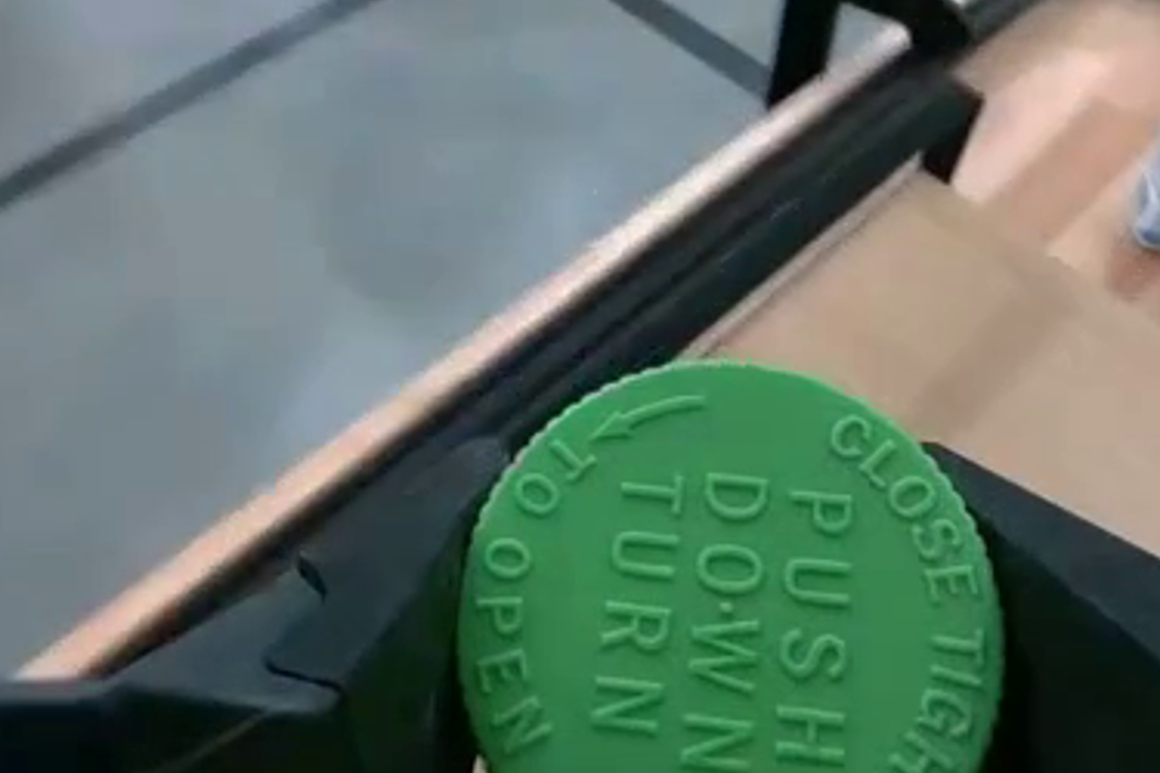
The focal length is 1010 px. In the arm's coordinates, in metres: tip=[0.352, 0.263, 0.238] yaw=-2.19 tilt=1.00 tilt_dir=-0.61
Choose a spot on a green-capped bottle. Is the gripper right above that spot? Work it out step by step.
Green-capped bottle: pixel (722, 613)
Going straight down, the gripper lands at: (720, 491)
Offset right in the picture ≈ -0.002 m
Offset up in the picture ≈ -0.023 m
Picture right, in the arm's axes = (cos(yaw), sin(yaw)) = (cos(-2.19), sin(-2.19)) = (-0.580, -0.814)
Picture up, in the arm's axes = (-sin(yaw), cos(yaw)) = (0.814, -0.580)
Move = offset right · picture right + offset up · picture up = -0.002 · (-0.580, -0.814) + (-0.023) · (0.814, -0.580) = (-0.018, 0.015) m
Target = tip + move = (0.352, 0.263) + (-0.018, 0.015) = (0.334, 0.278) m
Distance to move = √((-0.018)² + 0.015²) = 0.023 m
Lined up (within 0.02 m)? 0.023 ≥ 0.02, so no
